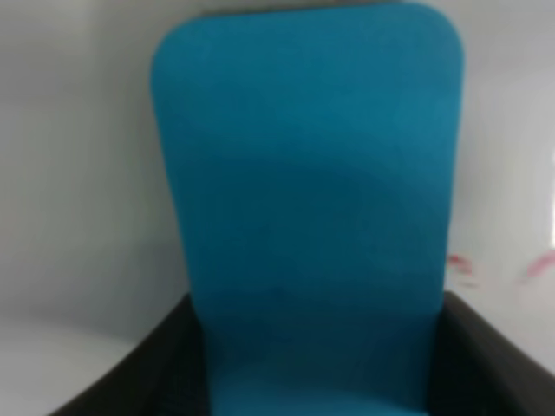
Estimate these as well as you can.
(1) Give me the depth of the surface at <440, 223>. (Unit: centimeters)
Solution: roughly 9 centimeters
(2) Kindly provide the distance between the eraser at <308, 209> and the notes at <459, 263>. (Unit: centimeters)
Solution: roughly 4 centimeters
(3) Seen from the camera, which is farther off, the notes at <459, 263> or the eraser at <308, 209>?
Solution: the notes
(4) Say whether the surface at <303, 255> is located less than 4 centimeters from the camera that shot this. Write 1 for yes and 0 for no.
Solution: 0
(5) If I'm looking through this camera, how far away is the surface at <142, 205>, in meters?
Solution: roughly 0.11 meters
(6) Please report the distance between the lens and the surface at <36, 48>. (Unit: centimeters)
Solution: roughly 10 centimeters
